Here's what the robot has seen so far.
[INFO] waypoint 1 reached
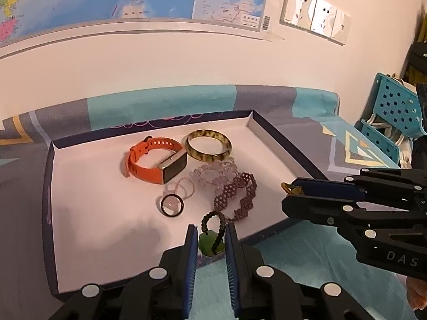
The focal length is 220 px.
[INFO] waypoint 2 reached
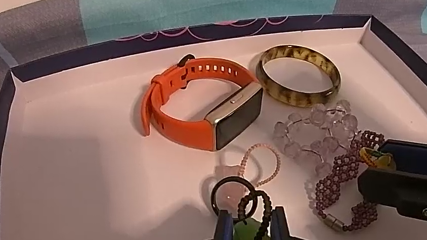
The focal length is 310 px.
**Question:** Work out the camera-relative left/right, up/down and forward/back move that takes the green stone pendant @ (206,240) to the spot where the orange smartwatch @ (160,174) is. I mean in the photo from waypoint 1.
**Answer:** 48mm left, 39mm up and 97mm forward

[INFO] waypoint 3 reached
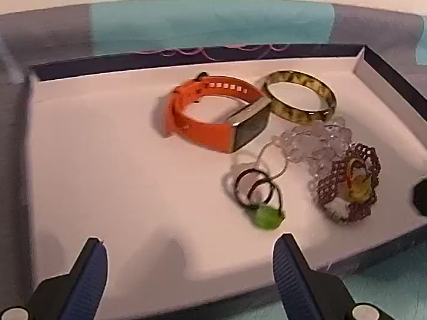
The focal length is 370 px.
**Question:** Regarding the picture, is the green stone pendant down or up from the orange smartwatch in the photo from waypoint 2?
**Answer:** Down

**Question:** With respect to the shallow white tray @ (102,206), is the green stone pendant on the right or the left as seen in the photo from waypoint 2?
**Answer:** Right

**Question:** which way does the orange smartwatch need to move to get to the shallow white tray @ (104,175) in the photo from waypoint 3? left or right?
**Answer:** Left

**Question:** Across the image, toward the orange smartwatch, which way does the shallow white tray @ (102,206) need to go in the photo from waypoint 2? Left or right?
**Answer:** Right

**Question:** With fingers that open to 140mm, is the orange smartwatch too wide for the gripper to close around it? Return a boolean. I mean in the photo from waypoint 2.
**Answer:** False

